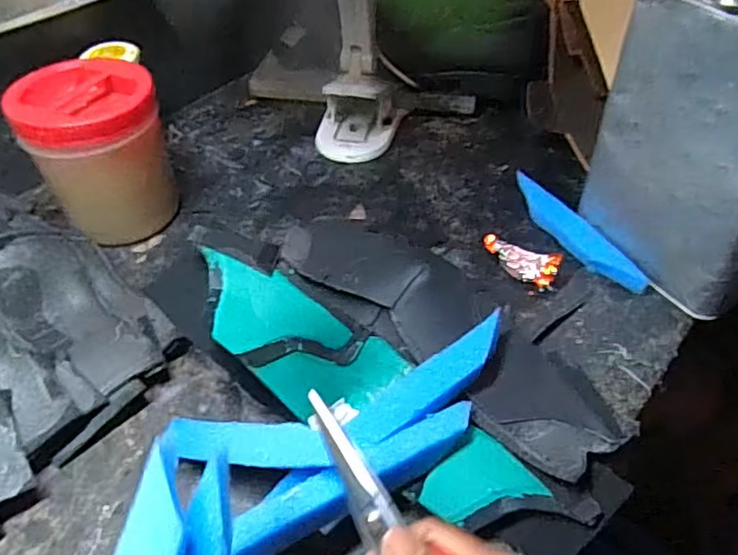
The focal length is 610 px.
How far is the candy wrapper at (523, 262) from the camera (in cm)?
54.6
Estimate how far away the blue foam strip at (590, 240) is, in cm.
57.0
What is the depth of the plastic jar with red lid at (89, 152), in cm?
57.7
